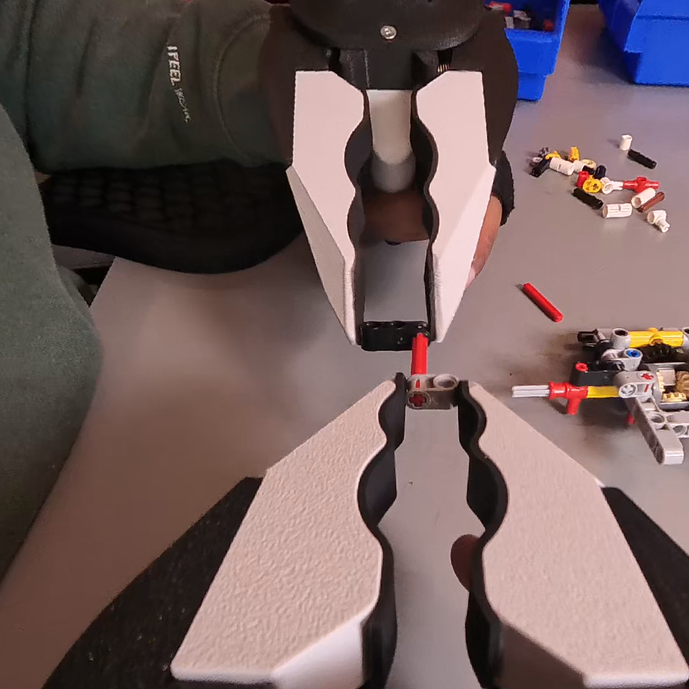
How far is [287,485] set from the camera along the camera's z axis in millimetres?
94

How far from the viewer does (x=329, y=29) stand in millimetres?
212

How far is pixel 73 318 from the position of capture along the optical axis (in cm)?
25.6

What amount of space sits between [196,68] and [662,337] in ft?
0.95

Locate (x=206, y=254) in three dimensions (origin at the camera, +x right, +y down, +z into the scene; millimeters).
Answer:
(-68, -43, 305)

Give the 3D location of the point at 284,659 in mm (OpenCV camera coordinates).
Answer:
(-7, 40, 61)

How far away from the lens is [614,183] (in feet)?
1.11

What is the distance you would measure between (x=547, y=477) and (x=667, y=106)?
483 millimetres

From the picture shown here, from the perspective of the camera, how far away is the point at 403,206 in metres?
0.25

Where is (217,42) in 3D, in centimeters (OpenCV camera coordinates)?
(-6.1, -15.7, 32.6)

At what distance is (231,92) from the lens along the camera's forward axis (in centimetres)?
32.8

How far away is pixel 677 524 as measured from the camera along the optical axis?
0.536 ft

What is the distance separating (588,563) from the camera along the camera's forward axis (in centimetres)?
6.8

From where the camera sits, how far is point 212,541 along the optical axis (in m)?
0.08
